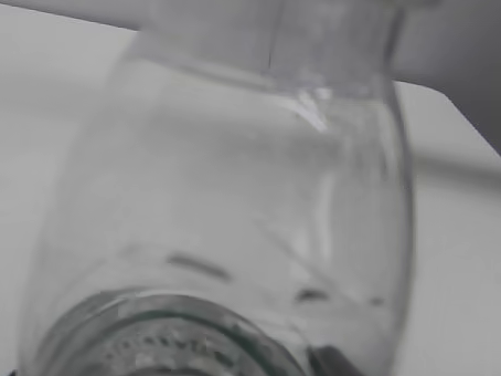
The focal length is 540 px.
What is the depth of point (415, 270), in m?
0.293
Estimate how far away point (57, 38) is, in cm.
56.5
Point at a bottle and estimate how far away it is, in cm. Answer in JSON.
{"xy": [225, 312], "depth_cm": 23.4}
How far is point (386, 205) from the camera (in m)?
0.353
